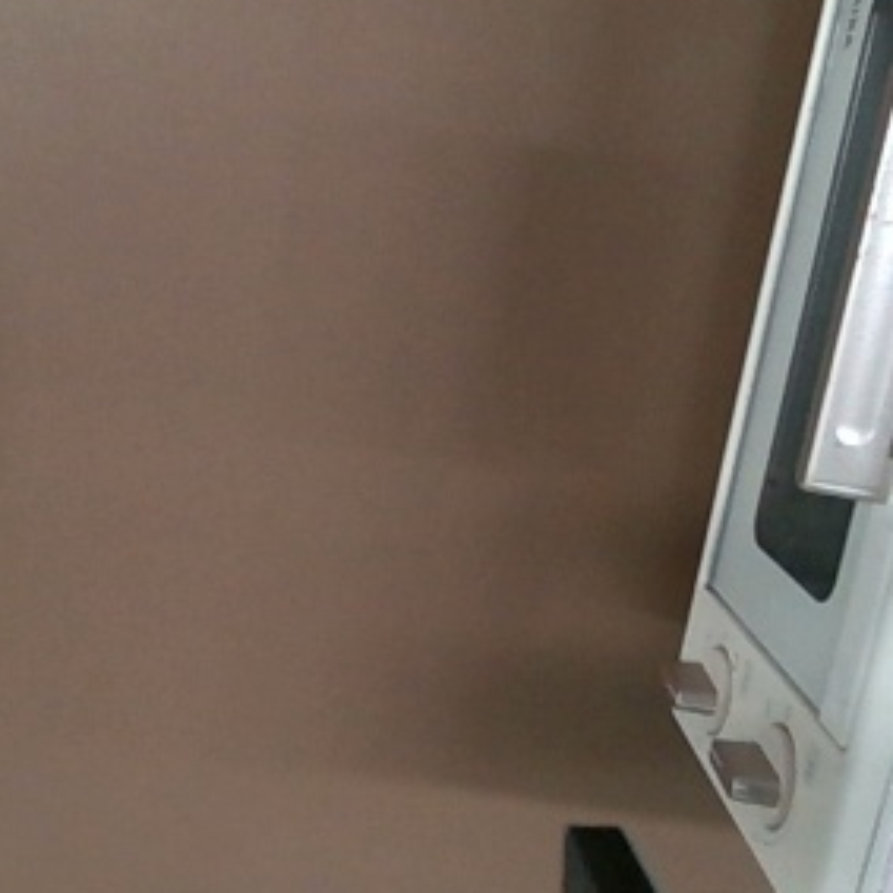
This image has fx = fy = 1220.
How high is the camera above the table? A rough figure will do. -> 55 centimeters
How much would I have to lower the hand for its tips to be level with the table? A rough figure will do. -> 41 centimeters
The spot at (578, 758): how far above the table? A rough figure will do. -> 0 centimeters
